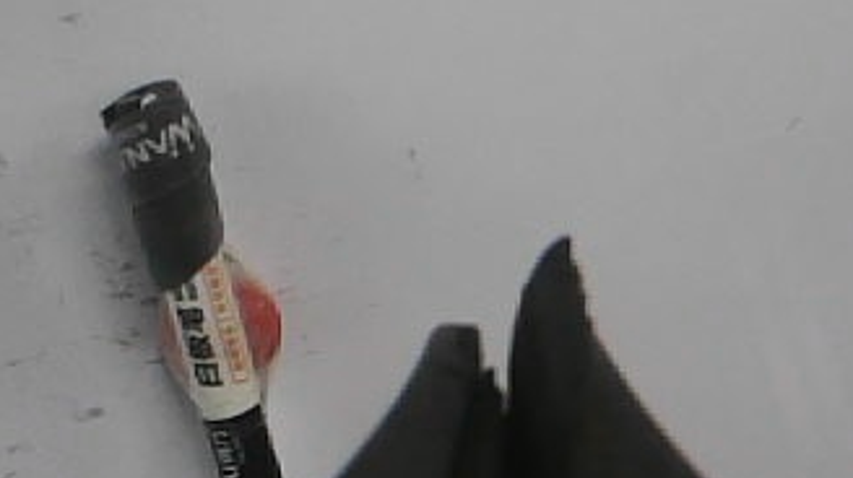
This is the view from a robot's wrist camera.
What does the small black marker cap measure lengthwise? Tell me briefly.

Roughly 4.5 centimetres.

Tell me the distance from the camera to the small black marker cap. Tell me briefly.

About 29.3 centimetres from the camera.

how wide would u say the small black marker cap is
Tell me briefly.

It's about 1.8 centimetres across.

